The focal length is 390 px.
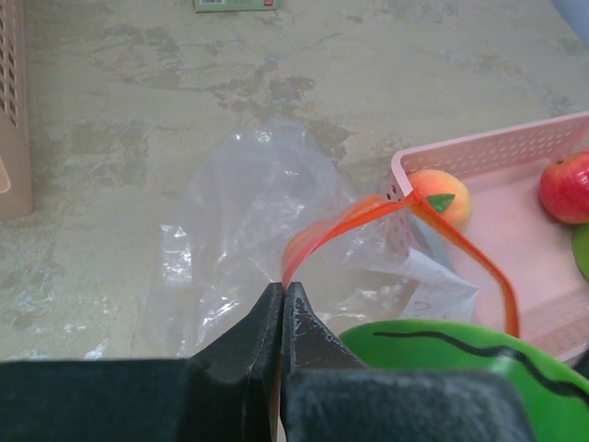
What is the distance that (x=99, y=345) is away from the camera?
1.025 feet

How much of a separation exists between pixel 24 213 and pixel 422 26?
0.568 meters

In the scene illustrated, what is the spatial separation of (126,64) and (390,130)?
1.045ft

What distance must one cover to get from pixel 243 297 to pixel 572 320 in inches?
13.52

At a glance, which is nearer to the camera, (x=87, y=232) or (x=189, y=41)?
(x=87, y=232)

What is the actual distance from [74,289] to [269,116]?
266 mm

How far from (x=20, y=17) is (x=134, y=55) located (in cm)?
12.5

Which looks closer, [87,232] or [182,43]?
[87,232]

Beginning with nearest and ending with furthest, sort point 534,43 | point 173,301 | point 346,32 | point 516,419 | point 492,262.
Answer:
1. point 516,419
2. point 173,301
3. point 492,262
4. point 346,32
5. point 534,43

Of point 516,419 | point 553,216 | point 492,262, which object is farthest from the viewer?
point 553,216

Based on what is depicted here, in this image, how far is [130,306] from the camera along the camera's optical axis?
33.0cm

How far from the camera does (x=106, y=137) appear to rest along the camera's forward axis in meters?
0.398

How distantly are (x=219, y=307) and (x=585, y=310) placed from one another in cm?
38.2

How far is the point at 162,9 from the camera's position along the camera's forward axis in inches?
19.47

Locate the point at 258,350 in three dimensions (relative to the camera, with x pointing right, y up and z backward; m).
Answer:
(-0.008, -0.028, -0.083)

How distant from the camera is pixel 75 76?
0.426 m

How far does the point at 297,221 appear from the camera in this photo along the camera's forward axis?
0.353 m

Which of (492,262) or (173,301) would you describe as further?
(492,262)

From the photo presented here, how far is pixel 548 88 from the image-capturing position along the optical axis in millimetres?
561

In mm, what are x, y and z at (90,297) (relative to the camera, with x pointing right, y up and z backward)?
(-173, -65, -328)

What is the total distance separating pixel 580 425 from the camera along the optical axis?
122 mm

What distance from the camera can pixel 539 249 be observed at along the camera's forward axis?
0.425 m

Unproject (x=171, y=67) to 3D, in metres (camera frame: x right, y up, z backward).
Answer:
(-0.144, 0.179, -0.454)
